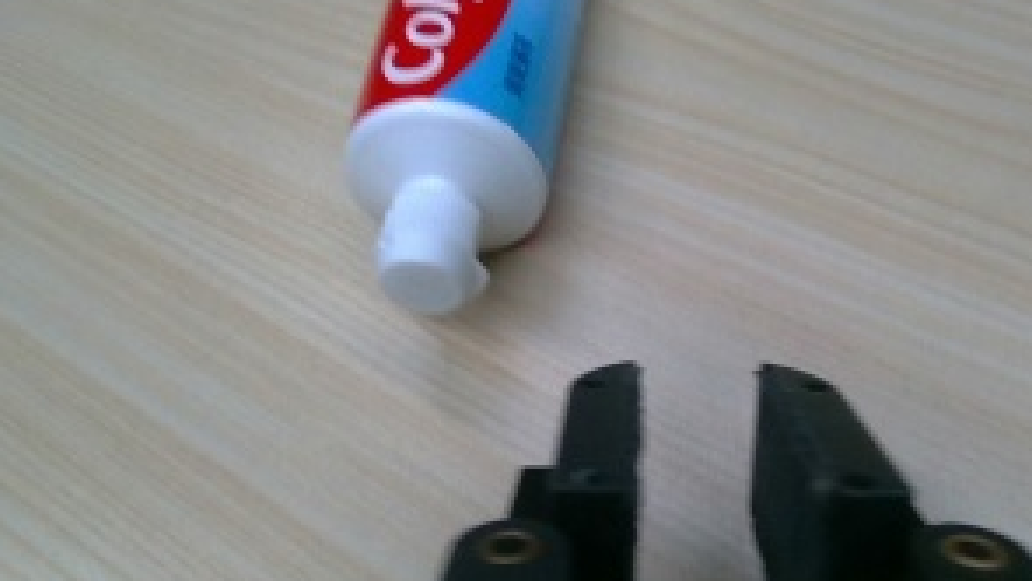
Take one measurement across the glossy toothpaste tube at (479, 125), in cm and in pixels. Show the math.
True size ≈ 3.6 cm
Edges: (362, 103), (558, 140)
Size in pixels = √((558 - 362)² + (140 - 103)²) = 199 px
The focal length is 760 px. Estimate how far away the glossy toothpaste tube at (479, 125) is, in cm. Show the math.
Depth = focal length × true size / size in pixels = 760 × 3.6 / 199 = 13.7 cm
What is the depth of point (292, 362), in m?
0.153
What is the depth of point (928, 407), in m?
0.143
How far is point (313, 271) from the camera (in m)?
0.163
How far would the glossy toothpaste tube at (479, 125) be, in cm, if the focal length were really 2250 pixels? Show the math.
Depth = focal length × true size / size in pixels = 2250 × 3.6 / 199 = 40.7 cm
